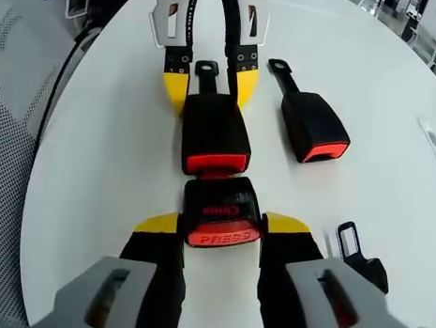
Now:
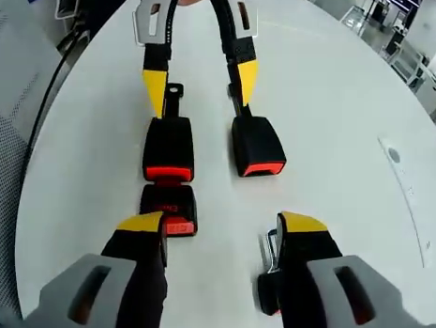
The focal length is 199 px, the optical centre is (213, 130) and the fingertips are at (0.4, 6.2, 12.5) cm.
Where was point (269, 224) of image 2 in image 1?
[339, 217]
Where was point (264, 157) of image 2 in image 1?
[326, 138]
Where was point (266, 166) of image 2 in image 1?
[329, 149]
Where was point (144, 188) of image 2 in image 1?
[188, 181]
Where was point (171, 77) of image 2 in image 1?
[200, 56]
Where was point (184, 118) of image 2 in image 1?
[227, 95]
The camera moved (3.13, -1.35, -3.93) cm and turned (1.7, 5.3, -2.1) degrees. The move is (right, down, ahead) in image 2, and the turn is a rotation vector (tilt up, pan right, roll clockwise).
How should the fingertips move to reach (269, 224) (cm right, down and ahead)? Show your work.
Same point in image 1: (339, 217)
Lens distortion: too large to triangulate
Estimated depth ≈ 18.3 cm
Right of the camera ≈ 5.7 cm
Down from the camera ≈ 9.7 cm
From the fingertips = (right, down, depth) - fingertips = (5.7, 9.7, 18.3) - (0.4, 6.2, 12.5) = (5.3, 3.5, 5.8) cm
Would closing now pinch that exact spot? no
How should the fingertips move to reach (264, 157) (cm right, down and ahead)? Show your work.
Same point in image 1: (326, 138)
Lens distortion: too large to triangulate
Estimated depth ≈ 19.9 cm
Right of the camera ≈ 5.3 cm
Down from the camera ≈ 2.8 cm
From the fingertips = (right, down, depth) - fingertips = (5.3, 2.8, 19.9) - (0.4, 6.2, 12.5) = (4.9, -3.4, 7.4) cm
Would closing now pinch that exact spot? no
